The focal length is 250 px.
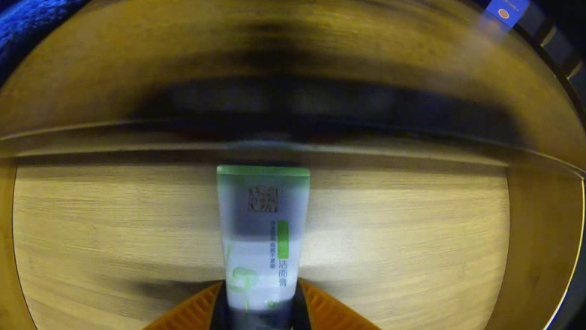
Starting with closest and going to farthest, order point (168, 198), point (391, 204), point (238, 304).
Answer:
point (238, 304) → point (168, 198) → point (391, 204)

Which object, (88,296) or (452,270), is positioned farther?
(452,270)

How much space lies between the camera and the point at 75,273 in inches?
4.71

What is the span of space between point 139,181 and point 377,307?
0.208 m

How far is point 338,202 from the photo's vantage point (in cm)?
15.5

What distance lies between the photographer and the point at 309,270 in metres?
0.149

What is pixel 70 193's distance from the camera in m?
0.126

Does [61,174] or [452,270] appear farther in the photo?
[452,270]

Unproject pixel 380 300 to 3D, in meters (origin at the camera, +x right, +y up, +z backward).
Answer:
(0.073, -0.118, -0.157)

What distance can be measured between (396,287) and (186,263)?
16.0 centimetres

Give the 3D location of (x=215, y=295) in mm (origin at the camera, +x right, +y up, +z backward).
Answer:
(-42, -84, -116)

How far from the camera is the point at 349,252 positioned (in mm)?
155

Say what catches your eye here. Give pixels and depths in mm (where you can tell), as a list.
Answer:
- blue towel (31, 22)
- open wooden drawer (113, 239): 130 mm

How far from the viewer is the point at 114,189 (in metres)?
0.132

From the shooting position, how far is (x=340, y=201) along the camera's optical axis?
155 millimetres

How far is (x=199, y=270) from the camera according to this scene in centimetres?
13.8

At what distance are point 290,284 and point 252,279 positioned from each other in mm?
21

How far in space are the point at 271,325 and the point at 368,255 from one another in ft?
0.284
